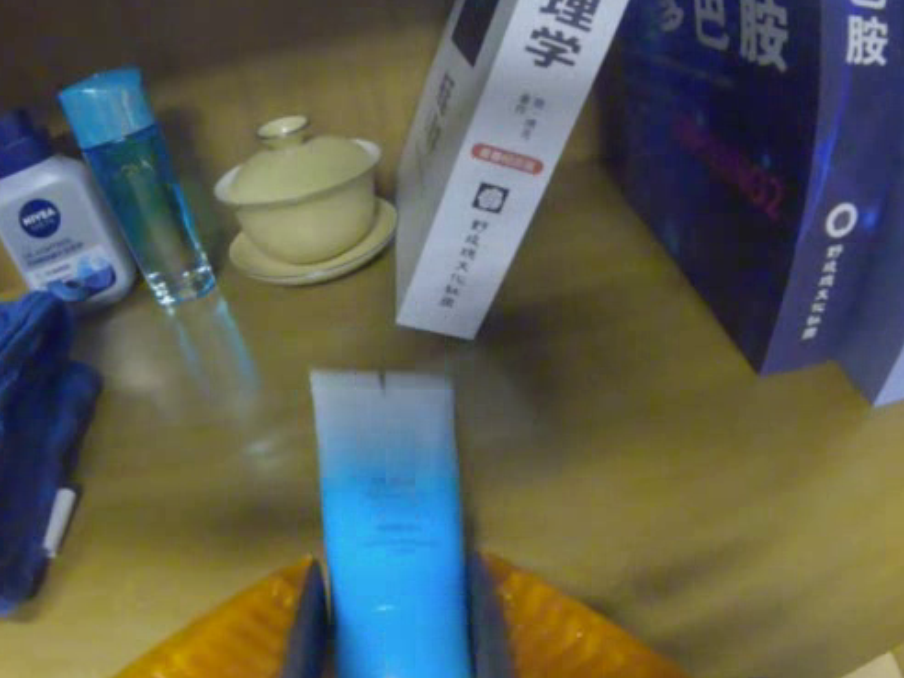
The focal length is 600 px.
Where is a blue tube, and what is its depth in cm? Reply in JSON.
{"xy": [373, 561], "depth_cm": 13.6}
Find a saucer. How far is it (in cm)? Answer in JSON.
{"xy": [250, 258], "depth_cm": 29.2}
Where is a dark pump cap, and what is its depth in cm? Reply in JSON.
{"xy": [22, 147], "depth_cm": 25.0}
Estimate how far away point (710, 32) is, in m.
0.165
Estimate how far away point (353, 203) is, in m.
0.266
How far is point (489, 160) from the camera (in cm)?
18.7
